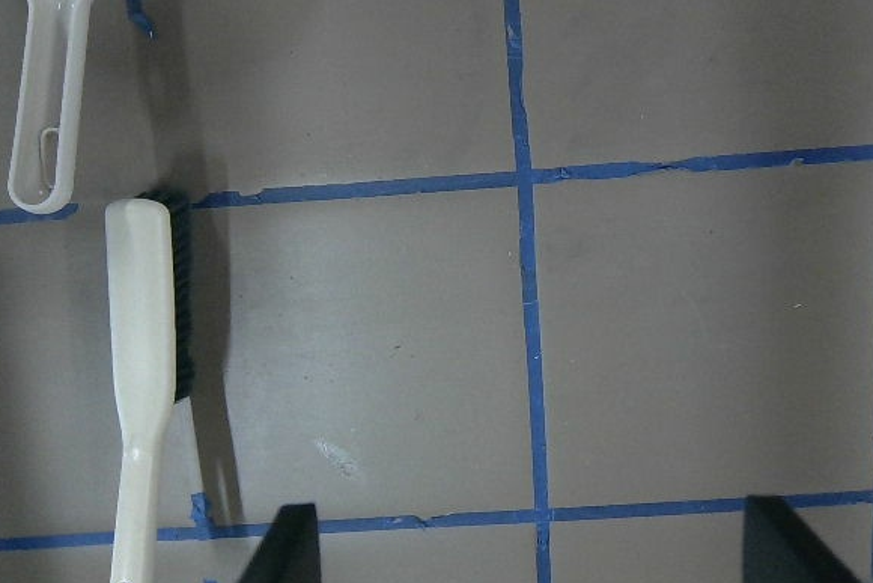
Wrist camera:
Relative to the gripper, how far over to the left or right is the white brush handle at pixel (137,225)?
8.4 in to the left
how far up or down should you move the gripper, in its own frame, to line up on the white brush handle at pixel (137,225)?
2.0 in up
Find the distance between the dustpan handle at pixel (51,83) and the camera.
15.4 in
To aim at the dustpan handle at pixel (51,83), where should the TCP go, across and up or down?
9.8 in to the left, 5.2 in up
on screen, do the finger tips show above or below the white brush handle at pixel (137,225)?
below
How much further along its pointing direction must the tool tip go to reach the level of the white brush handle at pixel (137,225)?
10.3 in
